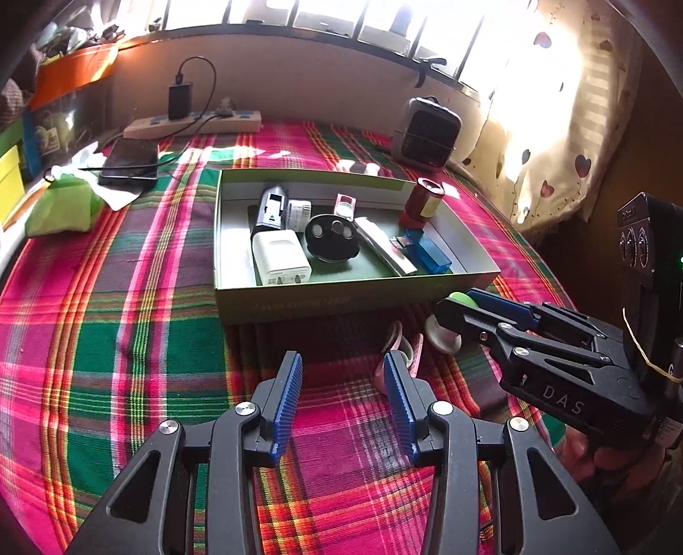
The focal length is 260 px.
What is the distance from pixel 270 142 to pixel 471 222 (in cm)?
33.8

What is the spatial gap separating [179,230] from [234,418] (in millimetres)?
186

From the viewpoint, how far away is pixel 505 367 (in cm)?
9.4

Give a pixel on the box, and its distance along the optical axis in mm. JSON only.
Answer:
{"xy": [298, 299], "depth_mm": 151}

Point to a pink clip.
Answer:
[404, 349]

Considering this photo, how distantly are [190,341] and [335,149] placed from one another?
38.5 centimetres

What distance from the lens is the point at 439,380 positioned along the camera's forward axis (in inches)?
6.65

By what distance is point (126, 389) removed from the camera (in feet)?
0.35

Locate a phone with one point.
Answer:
(129, 162)

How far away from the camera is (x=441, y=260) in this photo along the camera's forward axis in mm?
233

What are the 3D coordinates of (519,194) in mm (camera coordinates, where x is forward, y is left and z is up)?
(530, -460, 245)

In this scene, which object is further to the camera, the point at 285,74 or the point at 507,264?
the point at 285,74

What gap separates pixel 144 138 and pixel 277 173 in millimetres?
312

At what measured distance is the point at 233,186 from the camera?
0.733 feet

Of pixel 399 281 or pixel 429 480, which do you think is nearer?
pixel 429 480

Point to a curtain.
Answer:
(555, 127)

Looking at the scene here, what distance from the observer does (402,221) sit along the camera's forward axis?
0.28m

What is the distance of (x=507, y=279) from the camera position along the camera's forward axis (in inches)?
11.13

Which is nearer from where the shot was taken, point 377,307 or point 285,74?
point 377,307

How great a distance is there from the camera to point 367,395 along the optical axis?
150mm

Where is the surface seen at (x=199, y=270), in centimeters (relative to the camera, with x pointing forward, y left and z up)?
(17.4, 10.3, 1.4)
